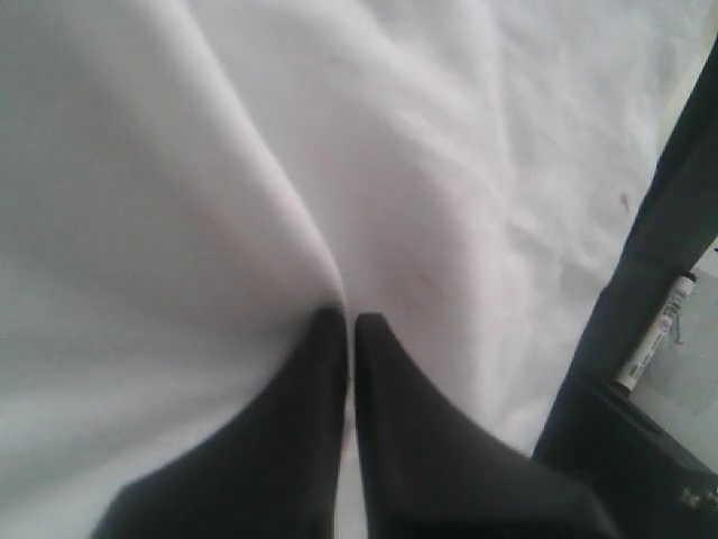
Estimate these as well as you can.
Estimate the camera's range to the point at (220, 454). 70 mm
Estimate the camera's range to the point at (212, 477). 63 mm
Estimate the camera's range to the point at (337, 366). 102 mm
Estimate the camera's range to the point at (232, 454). 70 mm
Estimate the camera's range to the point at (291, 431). 75 mm
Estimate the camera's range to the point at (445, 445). 67 mm
